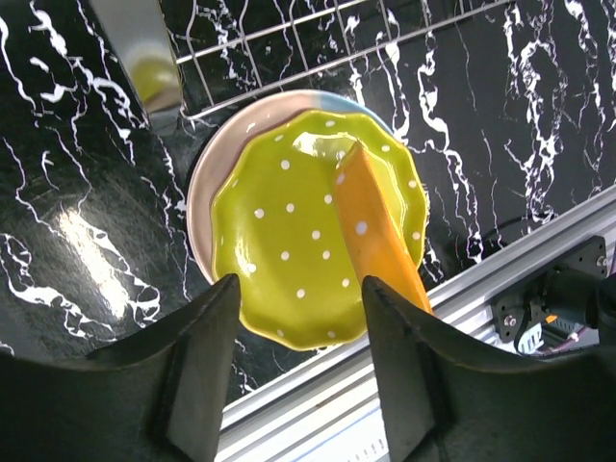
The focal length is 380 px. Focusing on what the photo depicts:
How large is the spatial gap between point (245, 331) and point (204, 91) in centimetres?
21.6

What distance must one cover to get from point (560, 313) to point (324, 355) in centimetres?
31.0

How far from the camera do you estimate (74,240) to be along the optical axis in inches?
11.36

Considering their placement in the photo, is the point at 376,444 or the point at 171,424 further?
the point at 376,444

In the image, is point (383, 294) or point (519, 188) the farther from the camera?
point (519, 188)

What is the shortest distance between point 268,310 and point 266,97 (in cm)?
16.9

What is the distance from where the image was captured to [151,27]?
12.7cm

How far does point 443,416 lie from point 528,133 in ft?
1.500

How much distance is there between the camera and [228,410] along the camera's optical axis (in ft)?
1.206

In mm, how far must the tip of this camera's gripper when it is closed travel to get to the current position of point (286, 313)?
169

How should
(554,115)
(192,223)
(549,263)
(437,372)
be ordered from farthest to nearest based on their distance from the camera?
(549,263) → (554,115) → (192,223) → (437,372)

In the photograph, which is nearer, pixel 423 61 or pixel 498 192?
pixel 423 61

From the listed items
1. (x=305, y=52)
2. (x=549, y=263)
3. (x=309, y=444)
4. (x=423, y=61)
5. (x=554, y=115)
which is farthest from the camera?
(x=549, y=263)

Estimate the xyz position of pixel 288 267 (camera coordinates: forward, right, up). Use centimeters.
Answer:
(30.6, -1.7, -2.6)

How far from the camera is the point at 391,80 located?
1.170 feet

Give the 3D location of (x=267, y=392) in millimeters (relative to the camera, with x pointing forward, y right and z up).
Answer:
(378, -43, -159)

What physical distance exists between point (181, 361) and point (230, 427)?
13.65 inches

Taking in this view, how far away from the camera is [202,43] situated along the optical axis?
0.959 feet

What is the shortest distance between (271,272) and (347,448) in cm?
26.3

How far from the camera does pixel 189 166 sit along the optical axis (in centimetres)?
30.8

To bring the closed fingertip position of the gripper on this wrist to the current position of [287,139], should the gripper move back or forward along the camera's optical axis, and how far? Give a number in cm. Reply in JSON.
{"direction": "forward", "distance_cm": 12.8}

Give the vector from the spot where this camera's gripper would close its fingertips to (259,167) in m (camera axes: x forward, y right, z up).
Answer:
(0.125, -0.035, 0.068)

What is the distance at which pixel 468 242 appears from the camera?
0.433m

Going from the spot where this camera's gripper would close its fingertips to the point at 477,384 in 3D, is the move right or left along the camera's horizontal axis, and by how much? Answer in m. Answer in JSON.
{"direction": "right", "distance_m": 0.027}

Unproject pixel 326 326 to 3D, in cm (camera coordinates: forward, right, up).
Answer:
(32.4, 1.5, -8.0)

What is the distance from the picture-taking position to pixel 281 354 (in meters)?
0.375

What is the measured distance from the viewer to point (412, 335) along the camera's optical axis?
0.087 metres
